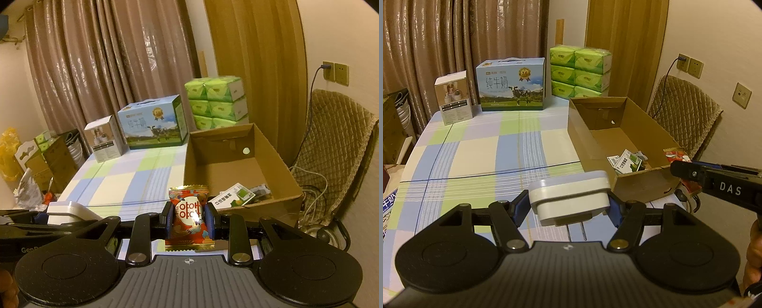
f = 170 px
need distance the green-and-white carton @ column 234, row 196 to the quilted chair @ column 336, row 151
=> About 564mm.
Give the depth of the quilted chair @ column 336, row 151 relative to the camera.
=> About 556mm.
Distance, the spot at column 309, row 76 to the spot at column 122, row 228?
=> About 1034mm.
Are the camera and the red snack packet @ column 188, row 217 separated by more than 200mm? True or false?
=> False.
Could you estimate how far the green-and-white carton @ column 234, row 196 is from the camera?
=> About 377mm.
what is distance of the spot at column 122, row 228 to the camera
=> About 85mm.
